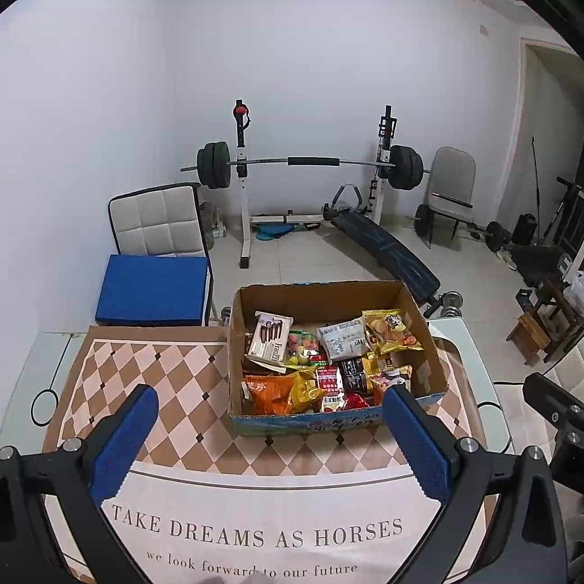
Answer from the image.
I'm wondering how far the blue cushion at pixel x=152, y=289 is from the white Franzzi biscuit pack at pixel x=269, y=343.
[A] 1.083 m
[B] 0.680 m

[B] 0.680 m

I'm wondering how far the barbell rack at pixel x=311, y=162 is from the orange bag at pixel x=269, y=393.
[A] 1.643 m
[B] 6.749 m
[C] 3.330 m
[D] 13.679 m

[A] 1.643 m

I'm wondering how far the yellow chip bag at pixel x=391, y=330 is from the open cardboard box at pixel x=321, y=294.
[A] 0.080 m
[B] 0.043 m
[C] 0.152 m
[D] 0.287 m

[C] 0.152 m

